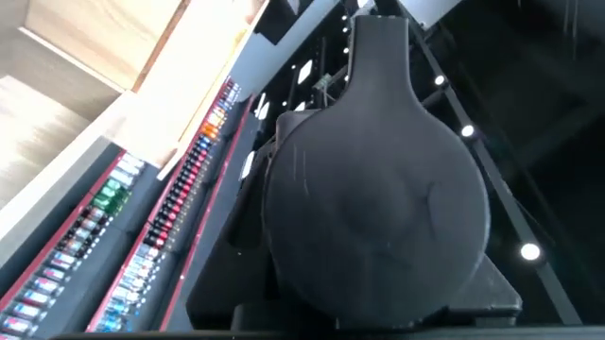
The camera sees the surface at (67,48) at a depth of 66.9 centimeters.
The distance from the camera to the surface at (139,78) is 72.2 centimeters.
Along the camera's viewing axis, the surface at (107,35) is 66.0 centimeters out.
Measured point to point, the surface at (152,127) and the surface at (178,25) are 31.0 centimeters apart.
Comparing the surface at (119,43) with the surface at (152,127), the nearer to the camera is the surface at (119,43).
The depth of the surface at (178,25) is 63.9 centimeters.
